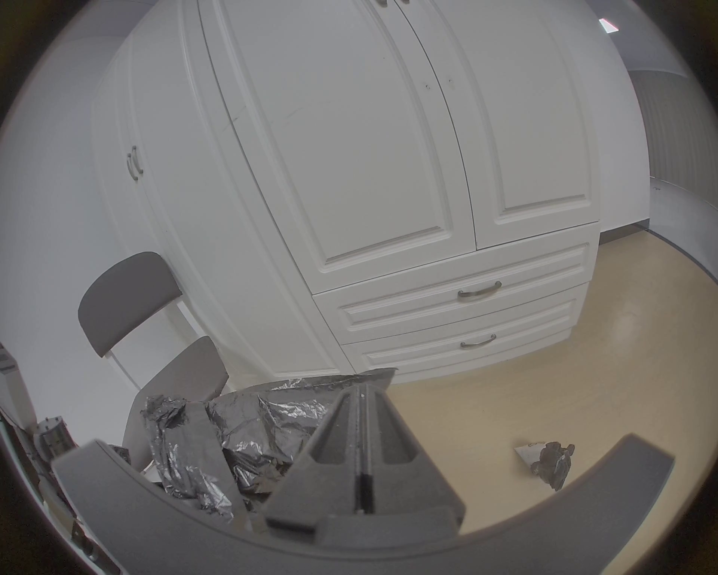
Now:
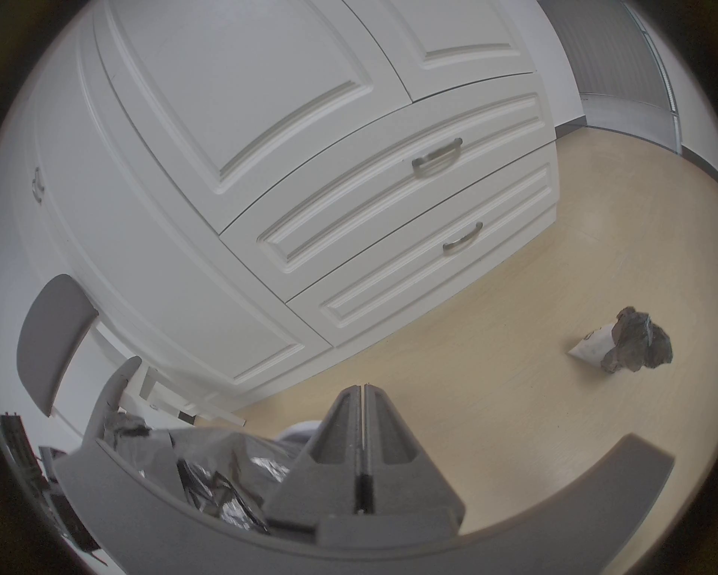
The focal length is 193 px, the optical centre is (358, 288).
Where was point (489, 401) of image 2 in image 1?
[447, 457]
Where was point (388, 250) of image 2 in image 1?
[421, 337]
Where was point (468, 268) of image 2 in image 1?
[476, 359]
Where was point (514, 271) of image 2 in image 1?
[511, 373]
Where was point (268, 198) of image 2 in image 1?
[354, 288]
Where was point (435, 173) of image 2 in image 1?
[473, 300]
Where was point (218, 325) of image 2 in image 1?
[285, 340]
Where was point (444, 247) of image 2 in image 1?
[461, 345]
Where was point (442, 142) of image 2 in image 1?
[487, 281]
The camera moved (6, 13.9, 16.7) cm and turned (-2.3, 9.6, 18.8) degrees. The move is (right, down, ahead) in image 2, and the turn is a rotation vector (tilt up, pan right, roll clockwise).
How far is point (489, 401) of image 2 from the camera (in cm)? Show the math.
In image 1: (447, 457)
Lens distortion: too large to triangulate
Depth by eye ≈ 28.8 cm
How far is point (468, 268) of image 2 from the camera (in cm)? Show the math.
In image 1: (476, 359)
Lens distortion: too large to triangulate
Depth by eye ≈ 45.4 cm
